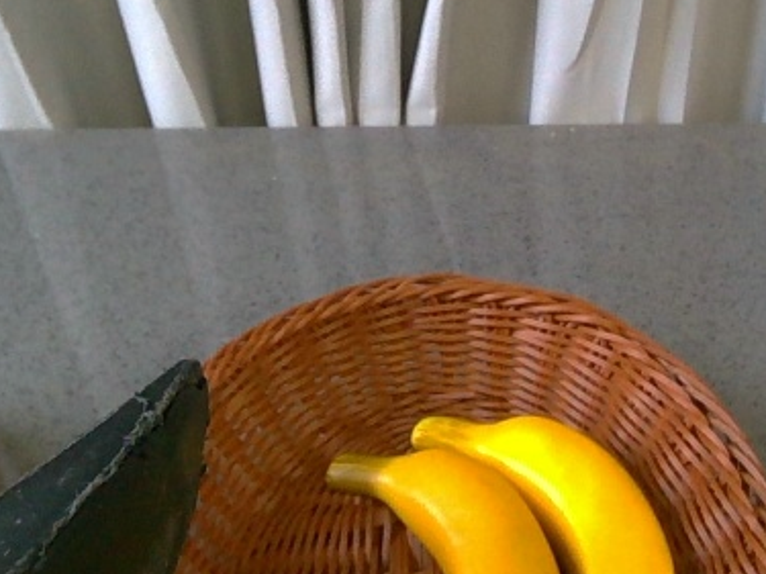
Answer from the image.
Question: For someone looking through this camera's viewfinder, is the banana at <597, 521> on their left or right?
Answer: right

Question: To centre the banana at <597, 521> in the frame, would a right or left pan of the camera help?
Answer: right

